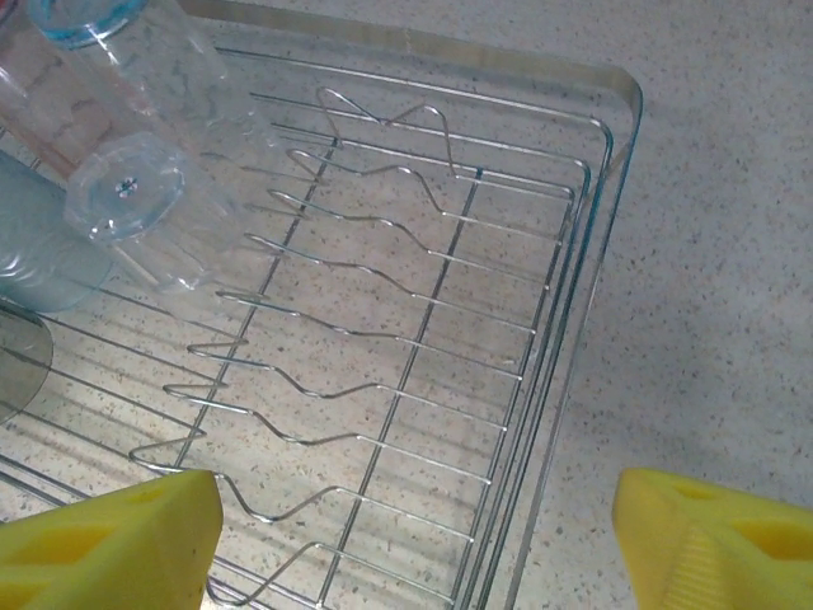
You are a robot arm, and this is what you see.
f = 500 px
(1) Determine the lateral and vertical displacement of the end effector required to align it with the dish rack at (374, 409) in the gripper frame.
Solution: Left: 2.4 cm, down: 12.2 cm
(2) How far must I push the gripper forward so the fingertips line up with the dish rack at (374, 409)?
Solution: 18.4 cm
